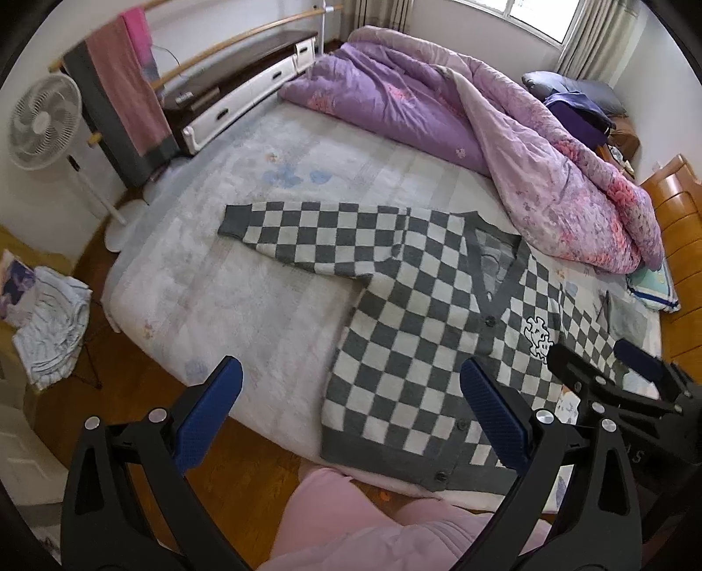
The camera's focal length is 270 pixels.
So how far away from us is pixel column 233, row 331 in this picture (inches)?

20.4

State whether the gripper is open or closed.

Open.

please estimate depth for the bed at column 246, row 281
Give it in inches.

22.1

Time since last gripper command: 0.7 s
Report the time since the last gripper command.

0.7 s

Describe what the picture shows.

A robot's black grippers with blue pads reach toward a bed where a checkered cardigan is spread out, with floral bedding bunched up behind it and a fan off to the left.

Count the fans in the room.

There is one fan.

